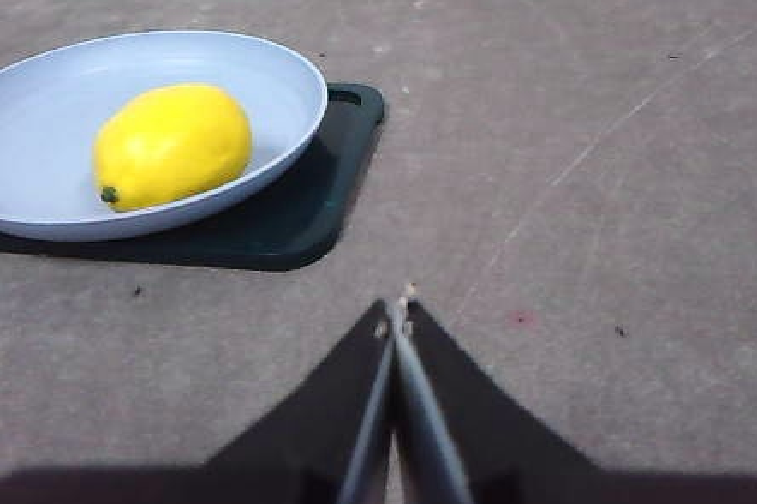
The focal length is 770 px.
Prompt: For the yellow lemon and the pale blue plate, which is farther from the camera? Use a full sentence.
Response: Of the yellow lemon and the pale blue plate, the camera is farther from the pale blue plate.

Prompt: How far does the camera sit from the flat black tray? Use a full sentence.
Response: The camera sees the flat black tray at a depth of 0.356m.

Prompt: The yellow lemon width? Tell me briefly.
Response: The yellow lemon is roughly 0.068m across.

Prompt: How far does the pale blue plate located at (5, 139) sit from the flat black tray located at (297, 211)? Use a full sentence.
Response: The estimated distance from the pale blue plate to the flat black tray is 0.169m.

